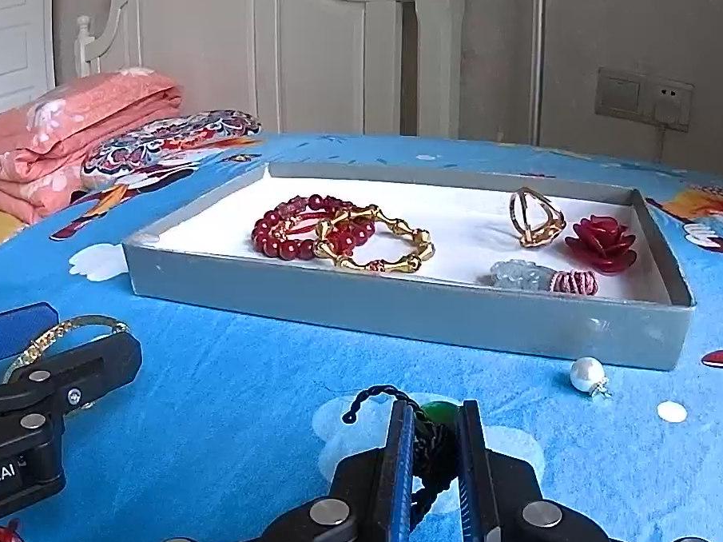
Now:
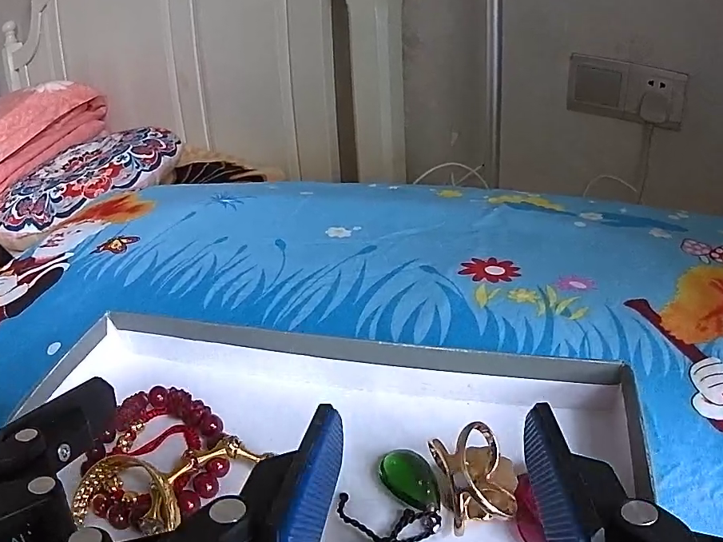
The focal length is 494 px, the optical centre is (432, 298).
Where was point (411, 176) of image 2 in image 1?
hidden
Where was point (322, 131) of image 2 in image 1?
[387, 126]
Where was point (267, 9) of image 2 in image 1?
[346, 19]
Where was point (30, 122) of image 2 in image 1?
[113, 99]
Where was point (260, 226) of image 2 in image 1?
[363, 152]
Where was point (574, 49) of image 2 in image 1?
[601, 65]
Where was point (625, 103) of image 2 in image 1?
[642, 109]
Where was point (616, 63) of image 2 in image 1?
[635, 76]
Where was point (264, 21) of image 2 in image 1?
[342, 29]
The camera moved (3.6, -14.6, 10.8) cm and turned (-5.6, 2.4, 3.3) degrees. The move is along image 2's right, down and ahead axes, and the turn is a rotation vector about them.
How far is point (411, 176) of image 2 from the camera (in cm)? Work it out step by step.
Match in image 1: hidden, so can't triangulate
Estimated depth ≈ 84.2 cm
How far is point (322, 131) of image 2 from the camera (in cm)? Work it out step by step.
Match in image 1: (387, 126)
Lens distortion: too large to triangulate
Estimated depth ≈ 81.1 cm
